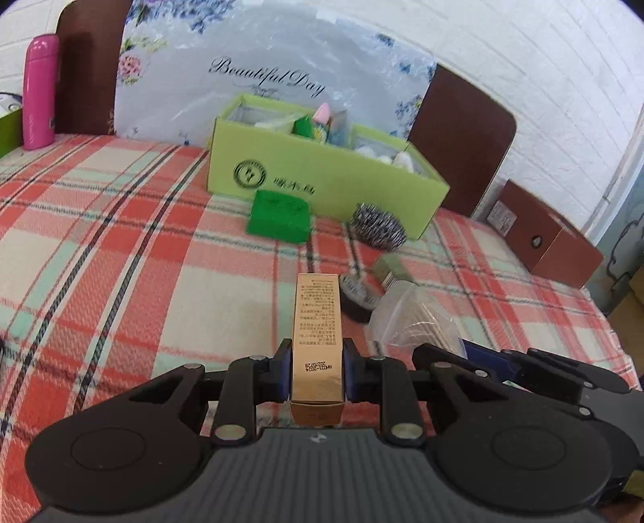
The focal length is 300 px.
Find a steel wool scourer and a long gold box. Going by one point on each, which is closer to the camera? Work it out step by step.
Steel wool scourer: at (377, 229), depth ≈ 31.5 cm
Long gold box: at (317, 322), depth ≈ 14.0 cm
Compare the depths: 14.0 < 31.5
Closer to the camera: long gold box
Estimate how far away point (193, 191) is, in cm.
30.6
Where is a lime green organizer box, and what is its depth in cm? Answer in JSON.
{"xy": [322, 177], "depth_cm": 31.2}
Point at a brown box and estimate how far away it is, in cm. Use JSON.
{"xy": [543, 237], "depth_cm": 42.2}
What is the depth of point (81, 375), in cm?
13.3
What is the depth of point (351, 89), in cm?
38.4
